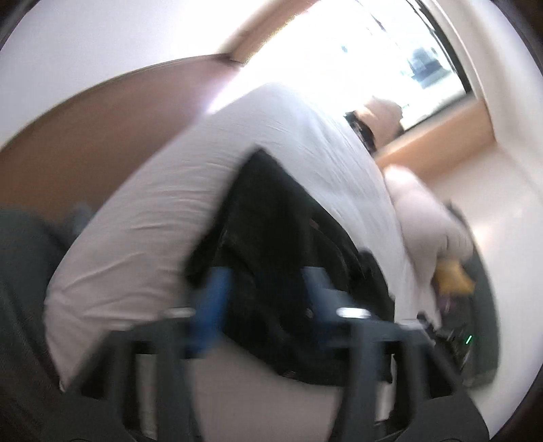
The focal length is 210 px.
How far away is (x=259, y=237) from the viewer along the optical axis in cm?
20.6

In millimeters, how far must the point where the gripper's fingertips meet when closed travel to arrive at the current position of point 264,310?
59

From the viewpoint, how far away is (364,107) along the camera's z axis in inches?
74.20

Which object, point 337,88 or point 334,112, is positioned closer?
point 334,112

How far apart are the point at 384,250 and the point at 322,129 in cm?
46.3

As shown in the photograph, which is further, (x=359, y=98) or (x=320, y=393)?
(x=359, y=98)

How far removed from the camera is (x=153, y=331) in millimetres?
64

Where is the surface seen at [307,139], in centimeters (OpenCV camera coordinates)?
(9.8, -19.6, 47.9)

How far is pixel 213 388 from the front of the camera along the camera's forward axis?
12.0cm

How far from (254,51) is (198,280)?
242.5 centimetres

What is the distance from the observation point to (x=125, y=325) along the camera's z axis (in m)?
0.113

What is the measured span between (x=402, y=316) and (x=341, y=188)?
54.0cm

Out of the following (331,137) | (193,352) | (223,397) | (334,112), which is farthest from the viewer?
(334,112)

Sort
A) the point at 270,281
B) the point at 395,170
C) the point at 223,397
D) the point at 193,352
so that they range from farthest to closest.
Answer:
the point at 395,170 > the point at 270,281 > the point at 223,397 > the point at 193,352

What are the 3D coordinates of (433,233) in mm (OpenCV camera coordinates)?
(1045, 79, 1019)

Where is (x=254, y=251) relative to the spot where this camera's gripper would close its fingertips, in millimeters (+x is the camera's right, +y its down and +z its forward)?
(-12, -6, 64)

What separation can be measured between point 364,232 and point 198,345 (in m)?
0.537

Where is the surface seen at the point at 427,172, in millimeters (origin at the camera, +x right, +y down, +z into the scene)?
(2239, -668, 2247)

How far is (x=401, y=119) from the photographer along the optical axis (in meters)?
1.783

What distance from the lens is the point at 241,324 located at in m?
0.157

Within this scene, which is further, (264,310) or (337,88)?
(337,88)

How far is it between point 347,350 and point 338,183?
49.7cm

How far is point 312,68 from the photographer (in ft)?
6.739

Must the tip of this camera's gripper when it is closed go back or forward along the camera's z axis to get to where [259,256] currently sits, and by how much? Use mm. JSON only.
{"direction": "forward", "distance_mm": 65}

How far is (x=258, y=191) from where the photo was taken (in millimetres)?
230

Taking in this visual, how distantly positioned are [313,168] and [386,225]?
25.34 inches

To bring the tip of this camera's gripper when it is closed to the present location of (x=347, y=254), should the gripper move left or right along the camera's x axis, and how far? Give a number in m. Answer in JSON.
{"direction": "right", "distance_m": 0.138}
